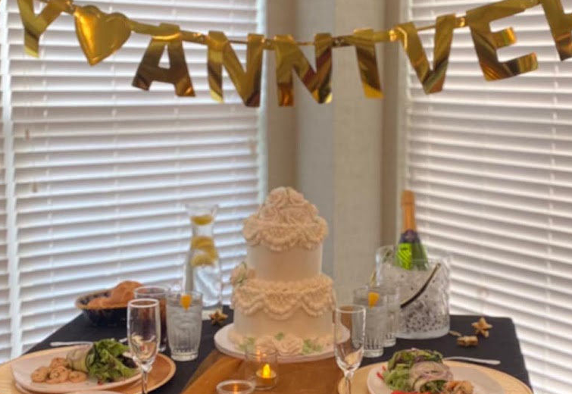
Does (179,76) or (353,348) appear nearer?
(353,348)

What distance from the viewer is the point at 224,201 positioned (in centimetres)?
326

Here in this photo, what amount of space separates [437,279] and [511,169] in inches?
34.8

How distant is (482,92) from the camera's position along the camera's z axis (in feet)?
9.35

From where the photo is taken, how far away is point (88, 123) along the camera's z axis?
2.91m

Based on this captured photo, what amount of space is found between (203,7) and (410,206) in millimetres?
1353

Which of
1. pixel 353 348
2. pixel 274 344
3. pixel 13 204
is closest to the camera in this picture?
pixel 353 348

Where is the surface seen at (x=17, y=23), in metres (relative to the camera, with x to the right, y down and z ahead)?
(-0.88, -0.56, 2.75)

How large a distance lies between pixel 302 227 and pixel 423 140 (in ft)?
4.51

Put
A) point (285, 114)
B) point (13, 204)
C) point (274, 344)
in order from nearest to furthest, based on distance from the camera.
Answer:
point (274, 344) < point (13, 204) < point (285, 114)

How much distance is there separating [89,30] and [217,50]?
285 mm

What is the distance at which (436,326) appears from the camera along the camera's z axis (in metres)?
2.04

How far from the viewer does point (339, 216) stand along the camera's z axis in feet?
10.1

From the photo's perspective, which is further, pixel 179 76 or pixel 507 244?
pixel 507 244

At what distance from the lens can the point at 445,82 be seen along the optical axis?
3.04m

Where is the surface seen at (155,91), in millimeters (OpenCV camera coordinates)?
(-474, -384, 3054)

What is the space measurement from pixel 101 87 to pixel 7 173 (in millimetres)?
443

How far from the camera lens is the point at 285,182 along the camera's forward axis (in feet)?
11.0

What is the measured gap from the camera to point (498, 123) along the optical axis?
9.19ft

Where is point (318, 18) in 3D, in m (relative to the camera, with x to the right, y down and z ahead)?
(0.12, -0.66, 3.08)

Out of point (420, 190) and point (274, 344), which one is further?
point (420, 190)

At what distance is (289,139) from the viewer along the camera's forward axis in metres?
3.32

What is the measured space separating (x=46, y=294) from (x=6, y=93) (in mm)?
691
